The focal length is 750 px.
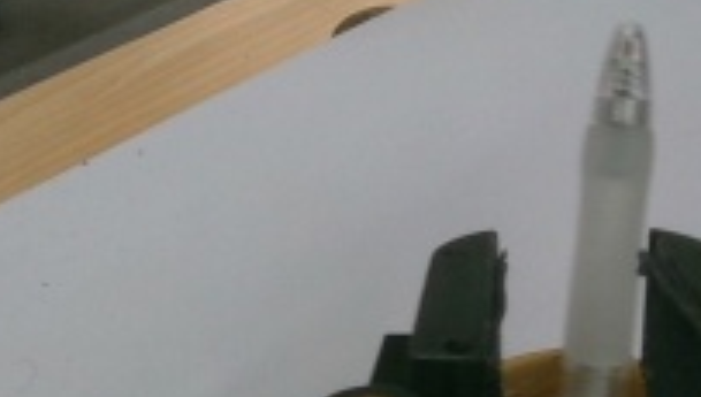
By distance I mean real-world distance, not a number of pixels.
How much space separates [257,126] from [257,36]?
9.8 centimetres

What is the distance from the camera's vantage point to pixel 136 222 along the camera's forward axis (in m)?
0.281

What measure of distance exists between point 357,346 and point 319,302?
22 mm

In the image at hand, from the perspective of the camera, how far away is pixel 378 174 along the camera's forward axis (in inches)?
10.96

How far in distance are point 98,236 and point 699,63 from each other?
0.240 metres

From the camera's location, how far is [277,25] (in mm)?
395

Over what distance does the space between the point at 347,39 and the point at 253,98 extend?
52mm

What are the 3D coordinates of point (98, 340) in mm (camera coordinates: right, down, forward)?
(-76, 44, 248)

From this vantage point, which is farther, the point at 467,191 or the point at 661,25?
the point at 661,25

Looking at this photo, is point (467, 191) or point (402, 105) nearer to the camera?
point (467, 191)

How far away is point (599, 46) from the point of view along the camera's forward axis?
31.2cm

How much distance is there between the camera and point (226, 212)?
0.278 metres

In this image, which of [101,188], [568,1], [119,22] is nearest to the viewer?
[101,188]

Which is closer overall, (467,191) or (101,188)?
(467,191)

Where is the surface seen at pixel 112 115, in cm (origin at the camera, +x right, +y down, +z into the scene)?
(-10.4, -3.6, 36.5)

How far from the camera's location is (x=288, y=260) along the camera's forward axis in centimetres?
25.7

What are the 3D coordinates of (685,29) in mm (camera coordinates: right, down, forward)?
(145, -75, 312)

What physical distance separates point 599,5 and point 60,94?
0.825 ft

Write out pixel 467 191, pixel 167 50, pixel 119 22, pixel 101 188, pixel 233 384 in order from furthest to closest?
pixel 119 22 → pixel 167 50 → pixel 101 188 → pixel 467 191 → pixel 233 384

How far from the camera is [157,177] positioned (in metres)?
0.295

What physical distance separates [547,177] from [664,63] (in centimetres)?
8.4

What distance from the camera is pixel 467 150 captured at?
0.281 meters

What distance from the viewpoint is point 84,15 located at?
1.657 m
